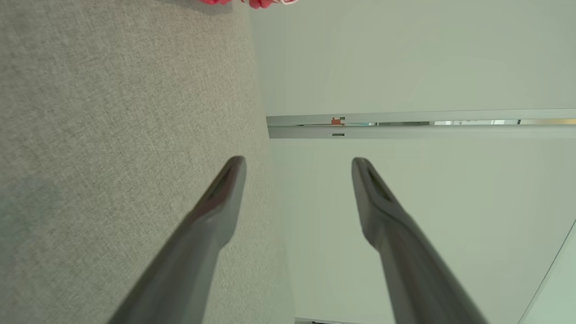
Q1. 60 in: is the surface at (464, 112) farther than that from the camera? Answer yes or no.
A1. no

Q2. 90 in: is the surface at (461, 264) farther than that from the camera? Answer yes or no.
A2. no

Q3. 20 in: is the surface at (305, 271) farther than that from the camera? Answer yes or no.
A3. yes

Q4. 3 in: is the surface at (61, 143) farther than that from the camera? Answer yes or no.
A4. yes

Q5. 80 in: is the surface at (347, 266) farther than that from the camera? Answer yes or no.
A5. no

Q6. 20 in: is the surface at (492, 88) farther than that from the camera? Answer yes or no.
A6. yes

